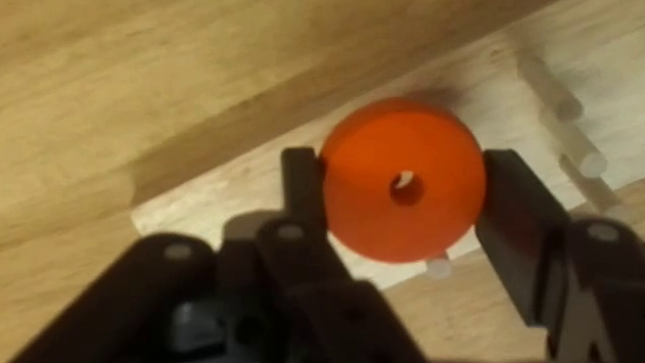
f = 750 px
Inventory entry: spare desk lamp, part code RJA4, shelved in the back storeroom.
**Question:** The point at (443, 311) is how far from the point at (75, 186) (millimetres)?
**Answer:** 114

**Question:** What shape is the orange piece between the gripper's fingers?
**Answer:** It is round, with a small hole in the middle.

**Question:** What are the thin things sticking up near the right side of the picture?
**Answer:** They are pale pegs standing on a light wooden board.

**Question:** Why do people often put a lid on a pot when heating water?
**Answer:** A lid keeps heat in, so the water boils sooner.

**Question:** How far are the orange disc near (399, 219) and the wooden rack near (219, 188) from each other (millimetres)?
**Answer:** 52

**Question:** Need depth of the orange disc near (399, 219) from the camera. I need it in millimetres.
**Answer:** 167

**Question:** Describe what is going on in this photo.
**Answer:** A dark gripper is holding an orange piece with a hole through it. Below it is a pale wooden board with pegs, resting on a wooden surface.

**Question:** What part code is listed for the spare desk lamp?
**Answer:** The part code listed is RJA4.

